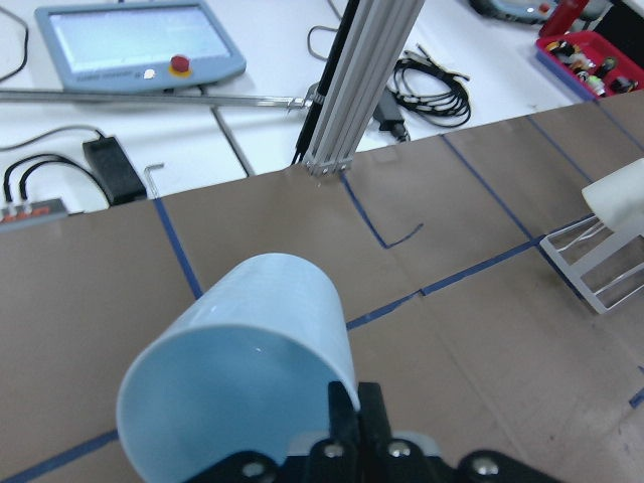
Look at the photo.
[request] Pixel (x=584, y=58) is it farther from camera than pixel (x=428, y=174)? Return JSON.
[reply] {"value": true}
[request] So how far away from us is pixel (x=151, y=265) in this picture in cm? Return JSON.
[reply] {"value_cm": 47.4}
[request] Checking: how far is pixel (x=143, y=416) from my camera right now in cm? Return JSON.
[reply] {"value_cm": 14.9}
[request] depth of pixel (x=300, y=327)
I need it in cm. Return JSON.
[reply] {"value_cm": 13.8}
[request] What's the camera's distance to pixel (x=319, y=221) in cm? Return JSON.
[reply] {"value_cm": 56.2}
